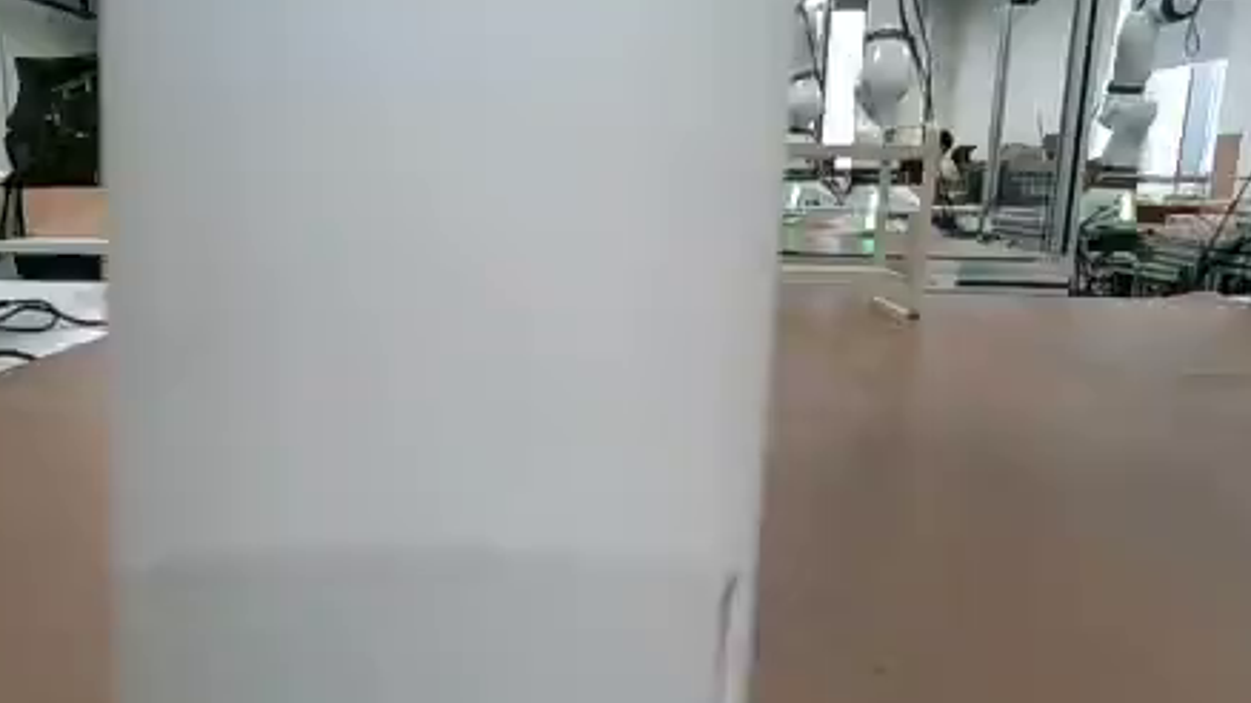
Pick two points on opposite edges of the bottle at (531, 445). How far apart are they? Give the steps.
Physical span ≈ 5.4 cm
Edges: (115, 445), (761, 445)
Span in the image = 761 - 115 = 646 px
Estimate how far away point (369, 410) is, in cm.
8.0
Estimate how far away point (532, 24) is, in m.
0.076
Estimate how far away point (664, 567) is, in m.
0.089
